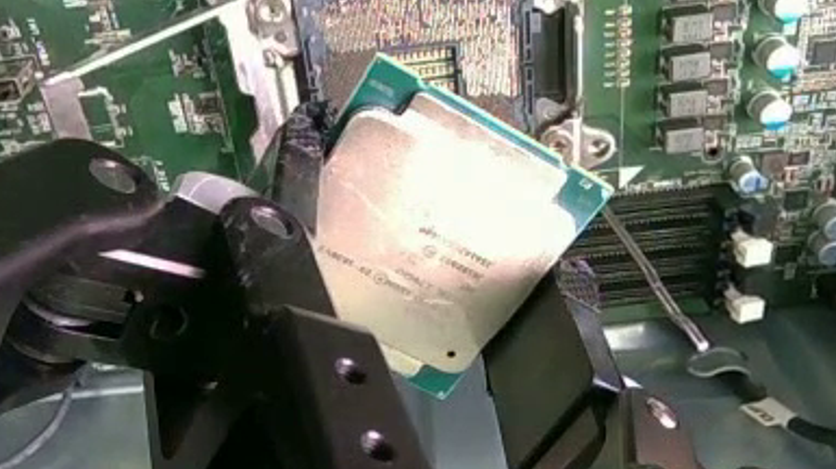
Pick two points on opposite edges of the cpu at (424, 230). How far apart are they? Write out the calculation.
True size ≈ 4.1 cm
Opposite edges: (322, 169), (529, 293)
Apparent size = √((529 − 322)² + (293 − 169)²) = 241 px
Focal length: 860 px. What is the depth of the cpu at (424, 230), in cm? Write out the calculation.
Depth = focal length × true size ÷ apparent size = 860 × 4.1 ÷ 241 = 14.6 cm
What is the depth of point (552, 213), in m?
0.140
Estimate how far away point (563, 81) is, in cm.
22.7
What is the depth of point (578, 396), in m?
0.129
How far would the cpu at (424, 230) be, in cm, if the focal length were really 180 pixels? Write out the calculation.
Depth = focal length × true size ÷ apparent size = 180 × 4.1 ÷ 241 = 3.1 cm
